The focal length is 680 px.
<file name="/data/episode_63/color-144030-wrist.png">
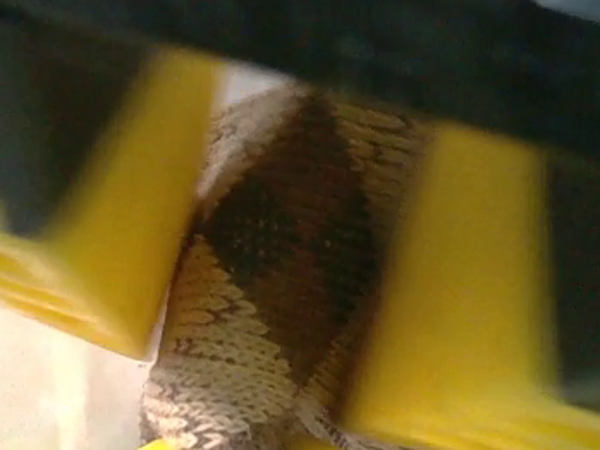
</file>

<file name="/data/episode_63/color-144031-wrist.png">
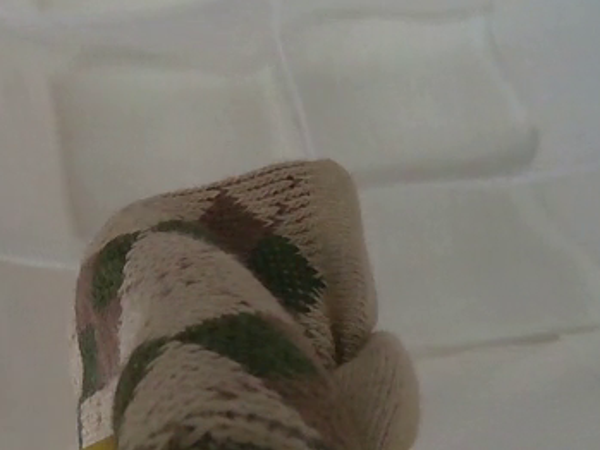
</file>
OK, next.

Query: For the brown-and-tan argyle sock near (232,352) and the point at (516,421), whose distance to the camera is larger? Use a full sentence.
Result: As for the brown-and-tan argyle sock near (232,352) and the point at (516,421), the farther away is the point at (516,421).
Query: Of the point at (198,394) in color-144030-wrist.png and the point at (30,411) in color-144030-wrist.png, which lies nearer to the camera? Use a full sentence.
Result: Of the point at (198,394) in color-144030-wrist.png and the point at (30,411) in color-144030-wrist.png, the lower depth value goes to the point at (198,394) in color-144030-wrist.png.
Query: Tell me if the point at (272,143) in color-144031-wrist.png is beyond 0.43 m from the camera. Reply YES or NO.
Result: NO
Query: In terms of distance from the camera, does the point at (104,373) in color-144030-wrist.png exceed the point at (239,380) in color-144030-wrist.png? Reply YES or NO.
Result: YES
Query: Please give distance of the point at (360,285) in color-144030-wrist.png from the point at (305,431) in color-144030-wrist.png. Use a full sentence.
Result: From the point at (360,285) in color-144030-wrist.png to the point at (305,431) in color-144030-wrist.png it is 0.021 m.
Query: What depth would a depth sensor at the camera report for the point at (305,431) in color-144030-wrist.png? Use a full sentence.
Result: From where the picture was taken, the point at (305,431) in color-144030-wrist.png is about 0.088 m away.
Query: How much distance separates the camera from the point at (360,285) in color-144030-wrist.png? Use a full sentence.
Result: The photo places the point at (360,285) in color-144030-wrist.png at a depth of 0.094 m.
